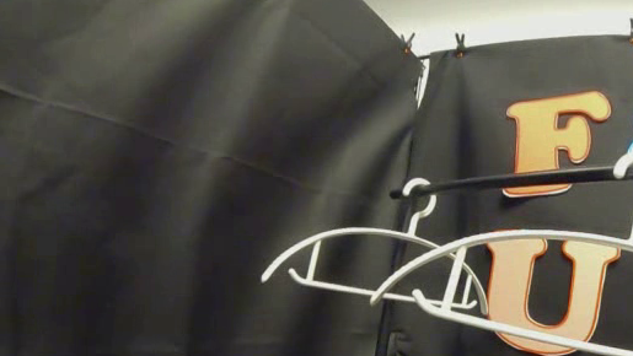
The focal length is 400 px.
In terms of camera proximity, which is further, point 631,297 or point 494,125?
point 494,125

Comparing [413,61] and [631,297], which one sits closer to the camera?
[631,297]

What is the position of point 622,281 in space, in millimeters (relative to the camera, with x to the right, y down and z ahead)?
(576, 217, 556)

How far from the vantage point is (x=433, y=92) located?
1140 mm

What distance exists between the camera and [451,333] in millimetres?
884

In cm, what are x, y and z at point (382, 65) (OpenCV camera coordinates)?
(15.7, -35.4, 105.0)

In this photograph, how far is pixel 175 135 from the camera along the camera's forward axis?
2.073 ft

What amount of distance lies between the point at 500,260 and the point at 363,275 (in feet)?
1.138

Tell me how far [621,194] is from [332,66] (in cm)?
72.3

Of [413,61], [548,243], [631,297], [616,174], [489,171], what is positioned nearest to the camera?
[616,174]

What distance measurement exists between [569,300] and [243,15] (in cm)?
94.4

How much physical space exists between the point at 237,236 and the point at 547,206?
64.7 cm

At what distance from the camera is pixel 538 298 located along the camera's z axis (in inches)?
27.47

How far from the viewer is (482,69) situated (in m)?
1.043

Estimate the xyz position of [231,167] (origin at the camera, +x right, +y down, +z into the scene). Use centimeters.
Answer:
(-15.8, -2.6, 71.7)

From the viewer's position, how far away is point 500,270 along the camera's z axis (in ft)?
2.577

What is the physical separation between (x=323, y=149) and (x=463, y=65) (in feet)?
1.829

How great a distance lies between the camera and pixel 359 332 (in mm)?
916

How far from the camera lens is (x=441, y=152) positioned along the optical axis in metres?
1.031

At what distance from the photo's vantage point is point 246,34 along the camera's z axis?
0.733 m

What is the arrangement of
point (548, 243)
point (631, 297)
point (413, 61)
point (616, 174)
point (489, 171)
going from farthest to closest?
point (413, 61), point (489, 171), point (548, 243), point (631, 297), point (616, 174)

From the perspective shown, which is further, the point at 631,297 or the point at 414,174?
the point at 414,174

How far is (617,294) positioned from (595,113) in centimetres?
47.7
